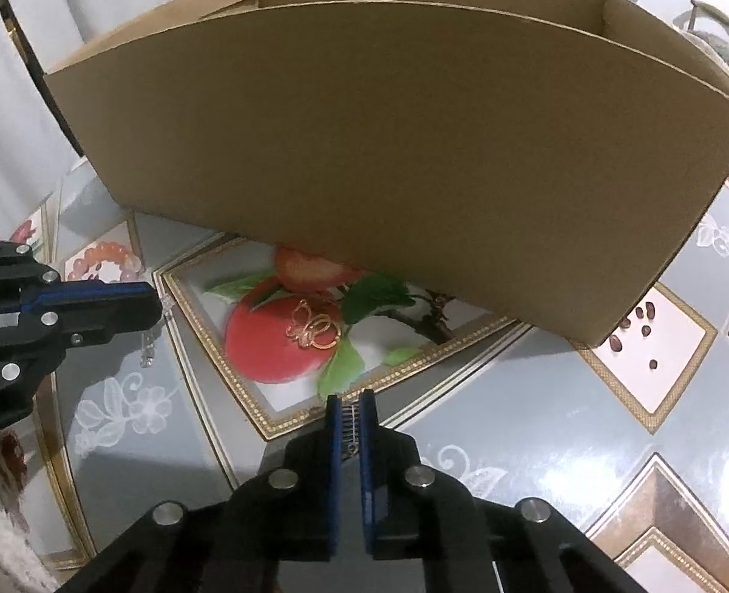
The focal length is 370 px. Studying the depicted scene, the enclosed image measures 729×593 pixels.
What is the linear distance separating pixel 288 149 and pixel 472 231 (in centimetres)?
6.6

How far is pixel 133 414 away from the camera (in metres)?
0.13

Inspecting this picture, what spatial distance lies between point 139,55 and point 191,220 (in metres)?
0.11

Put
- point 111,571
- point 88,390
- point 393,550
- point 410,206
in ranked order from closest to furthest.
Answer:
point 111,571 < point 393,550 < point 410,206 < point 88,390

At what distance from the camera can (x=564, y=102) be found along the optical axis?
6.6 cm

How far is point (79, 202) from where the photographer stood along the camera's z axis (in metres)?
0.24

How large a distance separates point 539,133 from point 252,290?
0.436ft

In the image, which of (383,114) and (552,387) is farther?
(552,387)

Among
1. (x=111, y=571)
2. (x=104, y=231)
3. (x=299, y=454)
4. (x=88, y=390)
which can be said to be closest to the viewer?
(x=111, y=571)

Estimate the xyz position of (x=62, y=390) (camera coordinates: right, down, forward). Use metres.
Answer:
(-0.153, 0.046, 0.139)

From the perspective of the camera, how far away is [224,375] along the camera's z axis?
0.461 ft

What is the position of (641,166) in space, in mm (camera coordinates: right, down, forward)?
(67, -32, 68)

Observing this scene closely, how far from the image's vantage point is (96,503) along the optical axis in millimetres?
107

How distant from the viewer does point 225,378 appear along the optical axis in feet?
0.46

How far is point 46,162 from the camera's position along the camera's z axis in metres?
0.83

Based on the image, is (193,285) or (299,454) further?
(193,285)

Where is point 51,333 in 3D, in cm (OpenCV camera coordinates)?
(-10.8, 1.1, 9.5)

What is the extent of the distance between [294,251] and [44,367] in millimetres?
121

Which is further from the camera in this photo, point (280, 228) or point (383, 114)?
point (280, 228)

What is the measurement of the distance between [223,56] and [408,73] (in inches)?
2.21

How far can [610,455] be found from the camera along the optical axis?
10.7 cm

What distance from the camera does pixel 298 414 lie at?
130 mm

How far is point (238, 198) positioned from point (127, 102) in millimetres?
70
